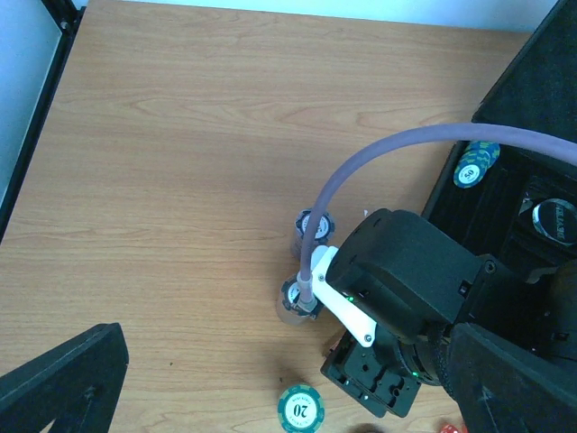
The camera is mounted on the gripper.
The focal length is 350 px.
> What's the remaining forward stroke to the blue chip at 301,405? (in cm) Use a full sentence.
The forward offset of the blue chip at 301,405 from the gripper's fingertips along the approach axis is 12.9 centimetres.
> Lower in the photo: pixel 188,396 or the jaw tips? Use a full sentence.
In the photo, pixel 188,396 appears lower than the jaw tips.
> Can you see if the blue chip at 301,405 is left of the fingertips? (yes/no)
no
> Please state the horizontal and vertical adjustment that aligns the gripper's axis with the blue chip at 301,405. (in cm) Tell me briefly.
The gripper should go 1.2 centimetres right and 19.4 centimetres down.
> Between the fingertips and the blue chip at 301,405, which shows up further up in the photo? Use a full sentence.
In the photo, the fingertips appear further up.
